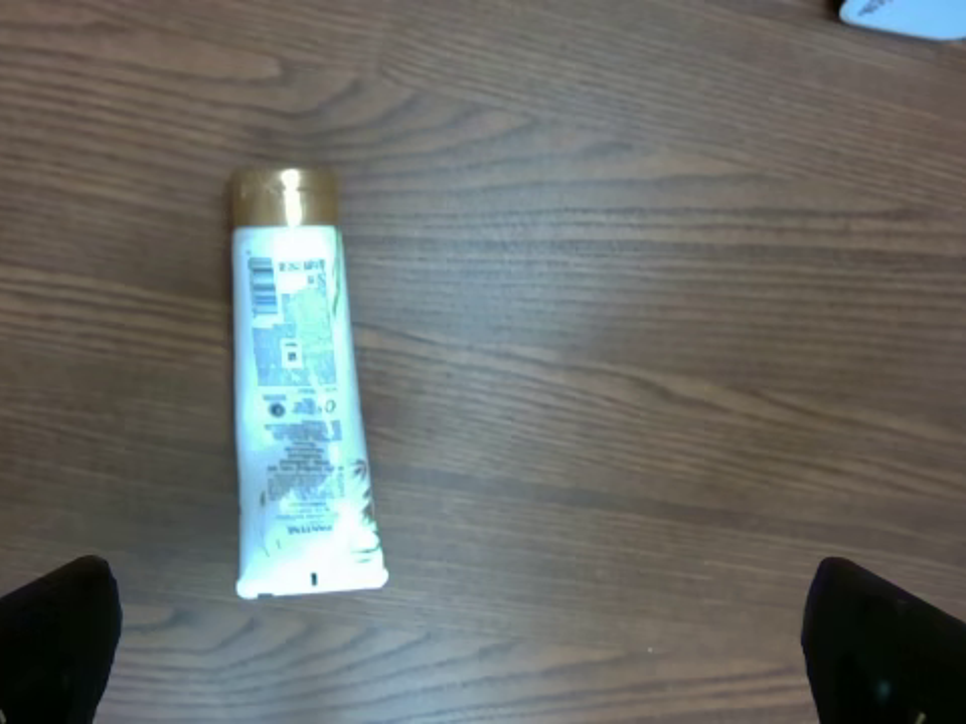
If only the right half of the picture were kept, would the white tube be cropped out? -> yes
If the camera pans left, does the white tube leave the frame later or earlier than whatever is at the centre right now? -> later
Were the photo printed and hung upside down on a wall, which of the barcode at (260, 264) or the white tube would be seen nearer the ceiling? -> the white tube
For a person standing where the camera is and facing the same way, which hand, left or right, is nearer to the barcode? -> left
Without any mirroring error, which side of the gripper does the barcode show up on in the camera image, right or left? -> left
